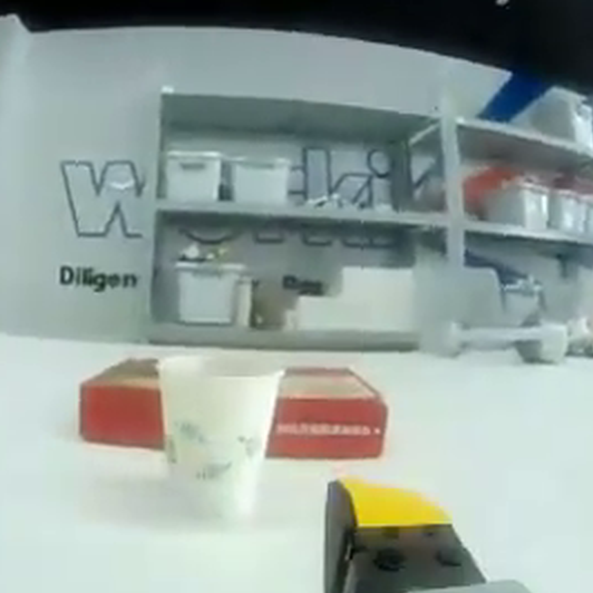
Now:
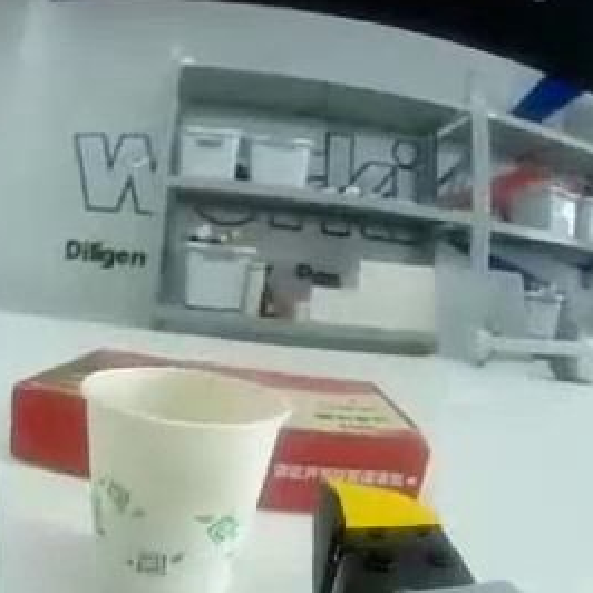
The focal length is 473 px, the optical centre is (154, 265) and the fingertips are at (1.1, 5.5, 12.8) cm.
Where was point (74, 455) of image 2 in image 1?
[138, 429]
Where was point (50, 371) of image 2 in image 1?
[101, 374]
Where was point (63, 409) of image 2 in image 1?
[124, 399]
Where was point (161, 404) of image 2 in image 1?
[221, 370]
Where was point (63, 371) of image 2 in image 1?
[111, 373]
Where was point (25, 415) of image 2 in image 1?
[92, 406]
